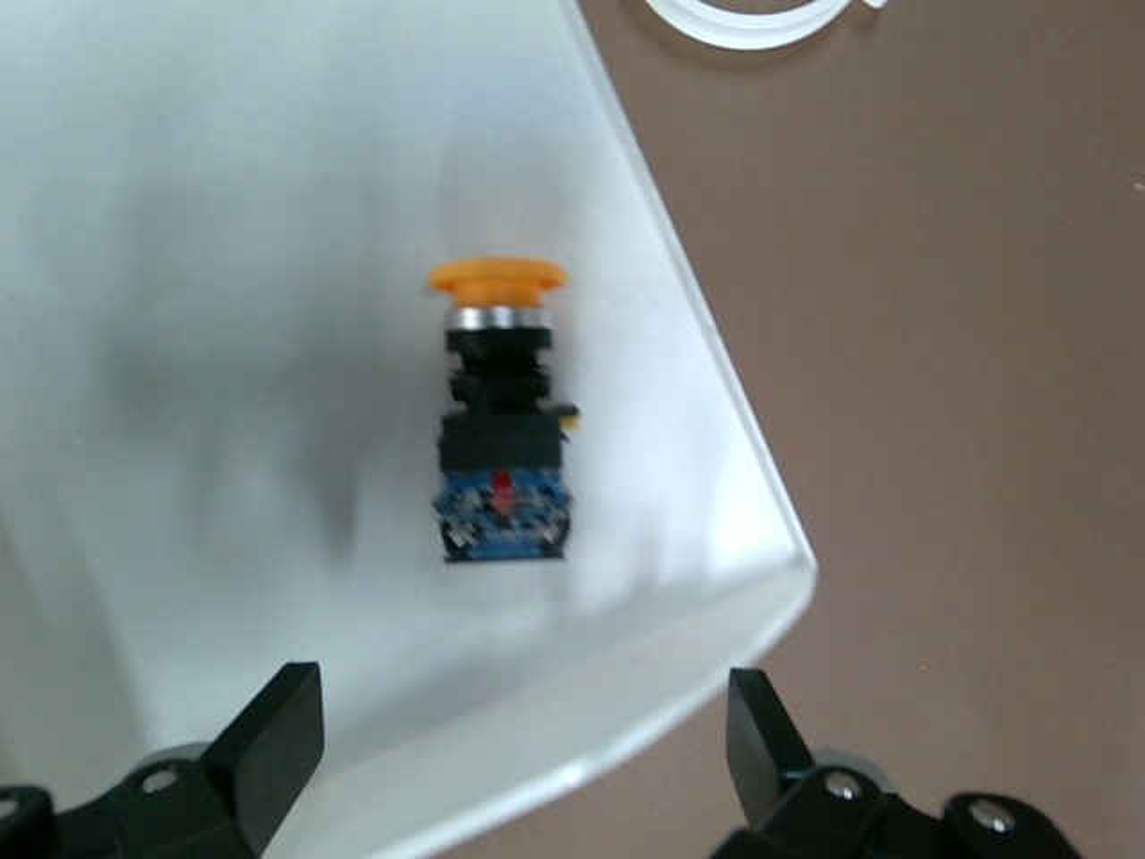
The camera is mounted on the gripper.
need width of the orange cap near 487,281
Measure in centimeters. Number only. 1.3
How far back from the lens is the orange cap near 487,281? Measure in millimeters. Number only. 185
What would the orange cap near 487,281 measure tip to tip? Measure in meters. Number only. 0.036
